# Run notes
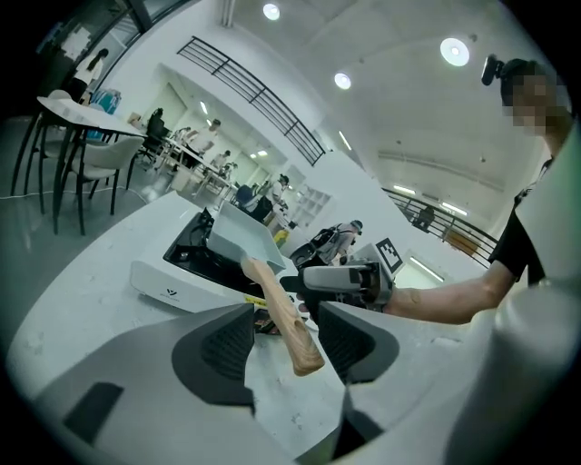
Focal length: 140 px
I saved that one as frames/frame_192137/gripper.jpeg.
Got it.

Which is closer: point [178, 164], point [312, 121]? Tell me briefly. Point [178, 164] is closer to the camera.
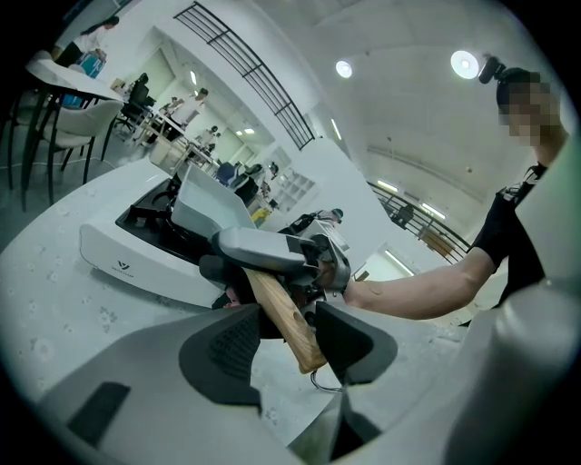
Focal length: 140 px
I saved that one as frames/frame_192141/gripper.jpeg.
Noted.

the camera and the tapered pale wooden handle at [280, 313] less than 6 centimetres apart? No
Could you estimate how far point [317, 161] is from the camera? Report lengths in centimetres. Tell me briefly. Point [317, 161] sits about 382 centimetres away.
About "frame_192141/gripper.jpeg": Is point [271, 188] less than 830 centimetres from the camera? Yes
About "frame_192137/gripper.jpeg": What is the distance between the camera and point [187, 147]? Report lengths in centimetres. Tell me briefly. That's 216 centimetres.
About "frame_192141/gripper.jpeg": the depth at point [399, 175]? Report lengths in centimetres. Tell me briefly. The depth is 505 centimetres.
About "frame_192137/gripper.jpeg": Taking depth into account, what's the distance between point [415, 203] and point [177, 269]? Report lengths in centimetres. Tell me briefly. Looks like 521 centimetres.
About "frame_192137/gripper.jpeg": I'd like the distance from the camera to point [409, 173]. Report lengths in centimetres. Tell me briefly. Estimated at 470 centimetres.
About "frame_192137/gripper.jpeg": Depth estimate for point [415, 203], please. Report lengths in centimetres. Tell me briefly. About 331 centimetres.
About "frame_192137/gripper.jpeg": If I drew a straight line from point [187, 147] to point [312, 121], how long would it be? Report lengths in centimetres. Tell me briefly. Close to 430 centimetres.
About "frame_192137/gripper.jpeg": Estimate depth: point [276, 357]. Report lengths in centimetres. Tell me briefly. It's about 22 centimetres away.
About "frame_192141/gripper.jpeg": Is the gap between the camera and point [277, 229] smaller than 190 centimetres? No
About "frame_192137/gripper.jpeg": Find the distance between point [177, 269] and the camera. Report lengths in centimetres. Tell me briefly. Estimated at 16 centimetres.
